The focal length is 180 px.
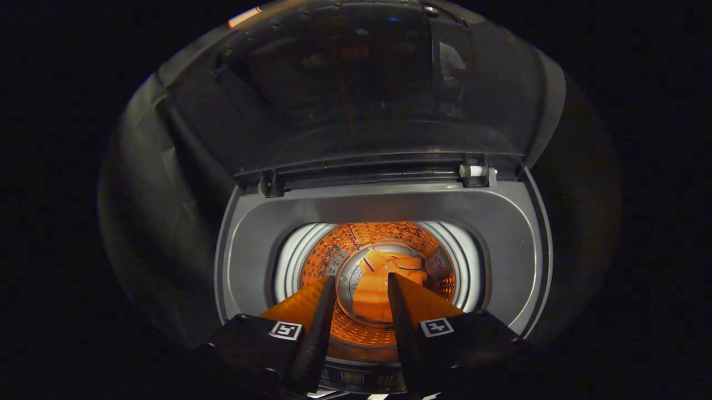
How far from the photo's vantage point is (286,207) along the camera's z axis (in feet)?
0.674

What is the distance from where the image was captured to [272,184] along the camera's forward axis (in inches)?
7.82

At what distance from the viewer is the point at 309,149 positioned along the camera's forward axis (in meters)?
0.167

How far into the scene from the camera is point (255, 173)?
19.6 cm

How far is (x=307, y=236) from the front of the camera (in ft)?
0.779

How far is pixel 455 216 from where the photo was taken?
0.183m

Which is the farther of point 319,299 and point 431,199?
point 431,199

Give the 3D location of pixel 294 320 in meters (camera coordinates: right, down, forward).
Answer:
(-0.037, 0.073, 0.078)

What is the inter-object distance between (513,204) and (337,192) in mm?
176

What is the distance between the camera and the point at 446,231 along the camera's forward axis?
205 millimetres

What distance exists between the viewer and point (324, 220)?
22.8 cm

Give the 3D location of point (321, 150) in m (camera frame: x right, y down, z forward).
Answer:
(-0.039, -0.064, 0.167)

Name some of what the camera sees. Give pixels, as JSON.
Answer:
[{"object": "pale ring", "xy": [289, 261]}, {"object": "washing machine lid", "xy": [356, 89]}]

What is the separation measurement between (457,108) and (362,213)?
0.155m

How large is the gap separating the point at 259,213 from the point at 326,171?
10.2 centimetres

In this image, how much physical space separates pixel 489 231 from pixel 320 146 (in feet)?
0.658

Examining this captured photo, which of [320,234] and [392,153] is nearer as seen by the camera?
[392,153]

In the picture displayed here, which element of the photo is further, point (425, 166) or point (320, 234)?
point (320, 234)
